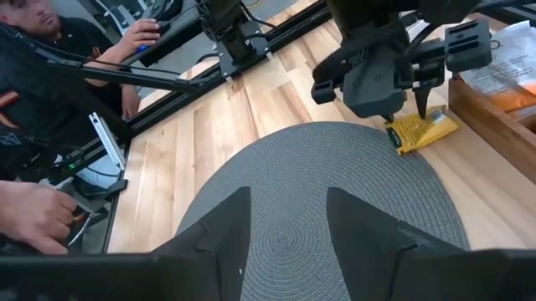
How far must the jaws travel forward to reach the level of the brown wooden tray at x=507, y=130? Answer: 14.6cm.
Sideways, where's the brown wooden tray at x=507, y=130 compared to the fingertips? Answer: 21.3cm to the right.
